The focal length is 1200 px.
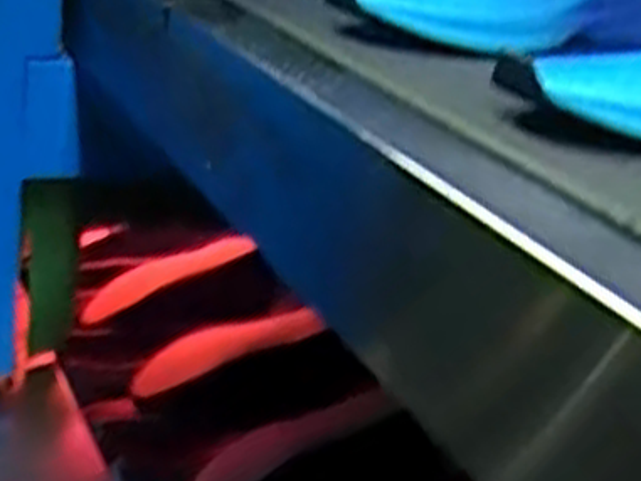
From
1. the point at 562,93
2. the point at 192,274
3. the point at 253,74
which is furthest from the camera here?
the point at 192,274

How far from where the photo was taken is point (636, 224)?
464 mm

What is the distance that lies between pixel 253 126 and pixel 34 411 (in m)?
0.498

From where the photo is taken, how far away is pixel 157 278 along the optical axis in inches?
49.83

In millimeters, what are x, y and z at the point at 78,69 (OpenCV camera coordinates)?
(-193, -136, 946)

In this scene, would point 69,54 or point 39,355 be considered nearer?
point 69,54

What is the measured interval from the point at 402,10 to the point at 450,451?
41.6 centimetres

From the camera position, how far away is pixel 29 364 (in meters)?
1.047

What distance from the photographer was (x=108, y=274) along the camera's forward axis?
4.192 ft

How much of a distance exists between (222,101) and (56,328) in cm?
48.0

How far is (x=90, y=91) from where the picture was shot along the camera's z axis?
3.051 ft

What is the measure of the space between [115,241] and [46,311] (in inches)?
11.74

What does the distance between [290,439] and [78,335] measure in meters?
0.288

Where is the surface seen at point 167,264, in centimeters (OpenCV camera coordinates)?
(-16.2, 2.6, 126.4)

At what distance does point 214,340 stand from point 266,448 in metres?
0.177

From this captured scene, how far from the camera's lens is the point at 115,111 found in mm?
920

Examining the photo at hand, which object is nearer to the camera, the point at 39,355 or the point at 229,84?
the point at 229,84

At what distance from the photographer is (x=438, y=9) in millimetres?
719

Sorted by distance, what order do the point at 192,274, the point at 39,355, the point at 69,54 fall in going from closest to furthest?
the point at 69,54
the point at 39,355
the point at 192,274

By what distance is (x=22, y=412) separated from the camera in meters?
1.037

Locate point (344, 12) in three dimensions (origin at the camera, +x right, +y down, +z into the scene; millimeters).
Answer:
(13, -136, 734)

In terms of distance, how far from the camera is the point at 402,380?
3.339 feet
